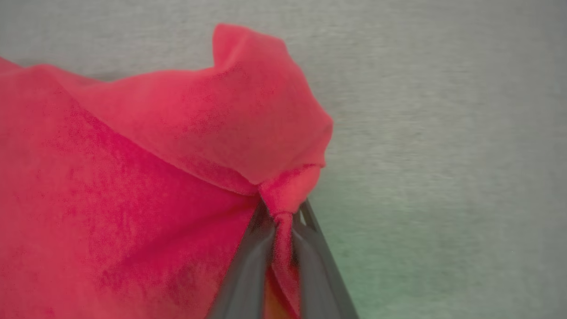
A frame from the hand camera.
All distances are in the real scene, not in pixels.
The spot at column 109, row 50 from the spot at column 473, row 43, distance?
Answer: 10.3in.
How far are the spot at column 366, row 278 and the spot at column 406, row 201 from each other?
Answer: 2.0in.
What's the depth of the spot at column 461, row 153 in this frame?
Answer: 5.6in.
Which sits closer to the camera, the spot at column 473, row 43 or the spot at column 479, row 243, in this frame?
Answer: The spot at column 479, row 243.
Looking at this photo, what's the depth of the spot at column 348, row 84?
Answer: 5.9in.
